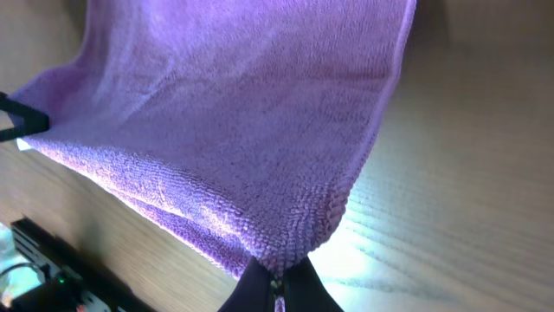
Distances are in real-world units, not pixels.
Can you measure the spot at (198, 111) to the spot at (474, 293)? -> The vector from the spot at (198, 111) to the spot at (474, 293) has a length of 22.6 centimetres.
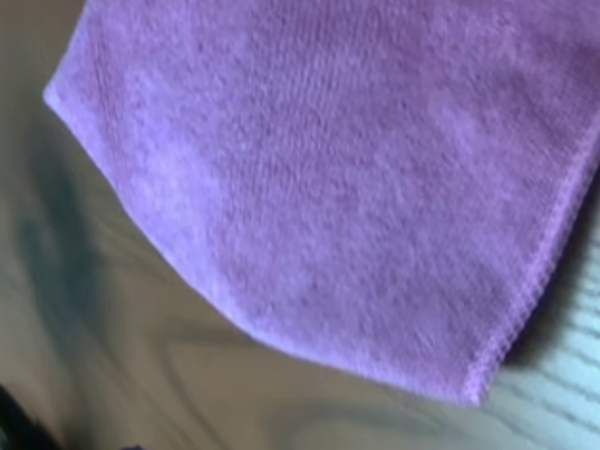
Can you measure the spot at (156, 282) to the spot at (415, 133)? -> The vector from the spot at (156, 282) to the spot at (415, 133) has a length of 18.6 centimetres.
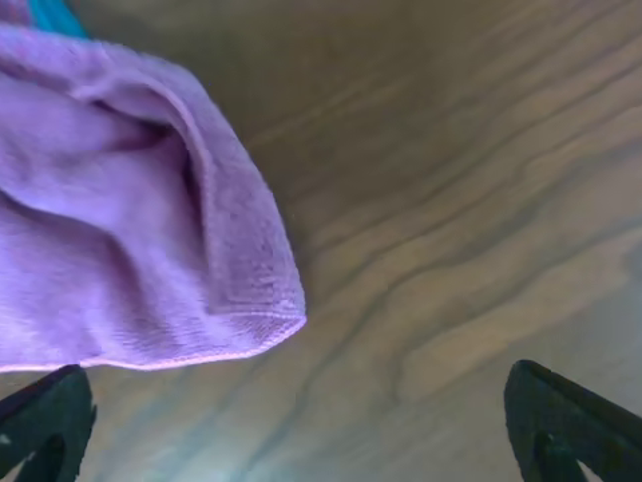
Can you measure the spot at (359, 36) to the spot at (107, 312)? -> The vector from the spot at (359, 36) to the spot at (107, 312) has a length of 16.2 centimetres.
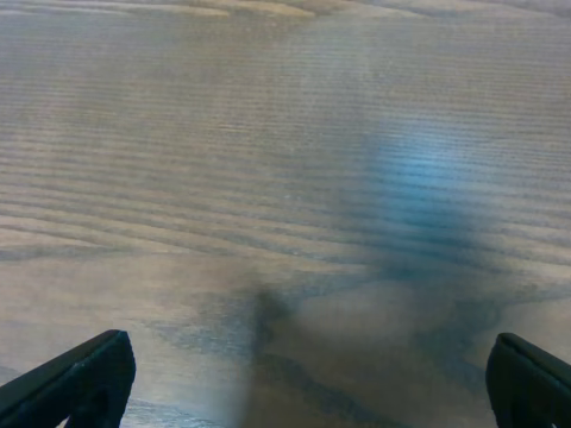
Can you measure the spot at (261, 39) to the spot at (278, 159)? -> The vector from the spot at (261, 39) to the spot at (278, 159) has a length of 10.0 centimetres.
